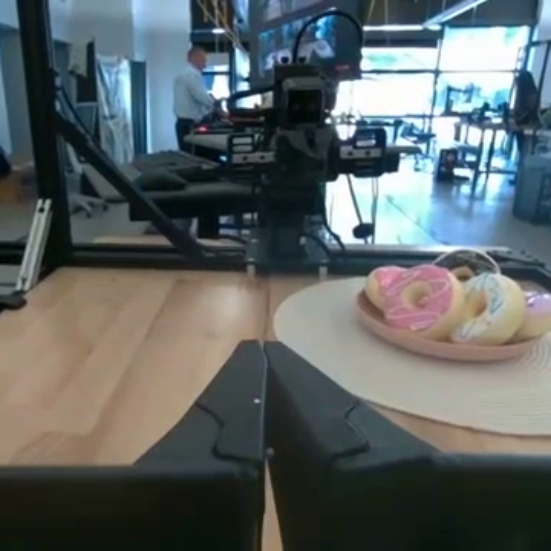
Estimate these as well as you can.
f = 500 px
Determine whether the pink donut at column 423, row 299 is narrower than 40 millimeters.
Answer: no
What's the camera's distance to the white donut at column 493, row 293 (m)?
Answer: approximately 0.480 meters
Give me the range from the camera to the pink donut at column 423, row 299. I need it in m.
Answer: approximately 0.517 meters
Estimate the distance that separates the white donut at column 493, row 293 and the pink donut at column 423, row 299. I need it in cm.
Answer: approximately 6.5 centimeters
